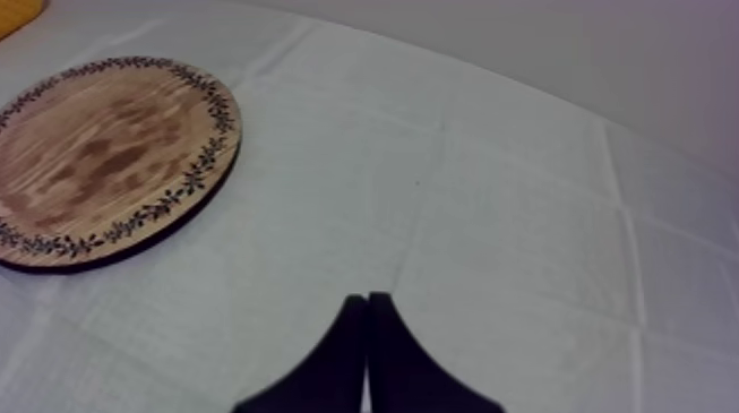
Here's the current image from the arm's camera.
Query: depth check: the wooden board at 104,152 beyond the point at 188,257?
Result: yep
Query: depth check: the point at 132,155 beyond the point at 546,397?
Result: yep
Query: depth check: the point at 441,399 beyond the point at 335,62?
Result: nope
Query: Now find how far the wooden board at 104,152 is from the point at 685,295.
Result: 58.4 cm
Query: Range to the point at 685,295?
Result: 36.5 cm
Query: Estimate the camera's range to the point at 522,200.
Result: 41.4 cm
